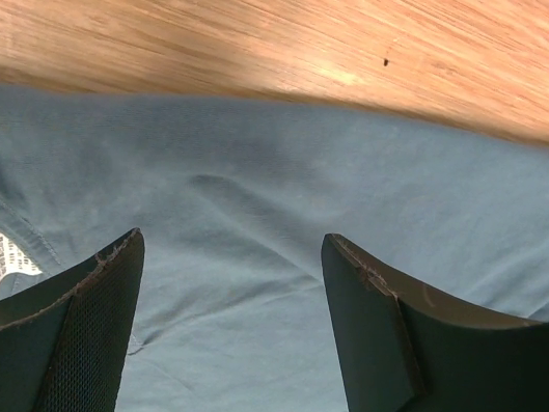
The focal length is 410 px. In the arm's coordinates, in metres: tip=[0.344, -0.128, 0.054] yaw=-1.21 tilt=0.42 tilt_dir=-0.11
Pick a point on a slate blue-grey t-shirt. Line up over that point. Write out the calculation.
Slate blue-grey t-shirt: pixel (234, 186)
Spot straight below the gripper: (217, 188)
Gap right in the picture ≈ 0.007 m
Gap up in the picture ≈ 0.001 m
Picture right, in the arm's axes = (cos(yaw), sin(yaw)) = (cos(-1.21), sin(-1.21)) = (0.353, -0.936)
Picture up, in the arm's axes = (-sin(yaw), cos(yaw)) = (0.936, 0.353)
Move = gap right × picture right + gap up × picture up = 0.007 × (0.353, -0.936) + 0.001 × (0.936, 0.353) = (0.003, -0.006) m
Target = tip + move = (0.344, -0.128) + (0.003, -0.006) = (0.347, -0.134) m
Distance to move = √(0.003² + (-0.006)²) = 0.007 m
Already lined up (within 0.02 m)? 0.007 < 0.02, so yes
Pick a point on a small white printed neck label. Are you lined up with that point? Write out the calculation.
Small white printed neck label: pixel (2, 258)
Spot straight below the gripper: (217, 188)
Gap right in the picture ≈ -0.098 m
Gap up in the picture ≈ -0.026 m
Picture right, in the arm's axes = (cos(yaw), sin(yaw)) = (cos(-1.21), sin(-1.21)) = (0.353, -0.936)
Picture up, in the arm's axes = (-sin(yaw), cos(yaw)) = (0.936, 0.353)
Move = gap right × picture right + gap up × picture up = -0.098 × (0.353, -0.936) + (-0.026) × (0.936, 0.353) = (-0.059, 0.083) m
Target = tip + move = (0.344, -0.128) + (-0.059, 0.083) = (0.285, -0.045) m
Distance to move = √((-0.059)² + 0.083²) = 0.102 m
Lined up (within 0.02 m)? 0.102 ≥ 0.02, so no
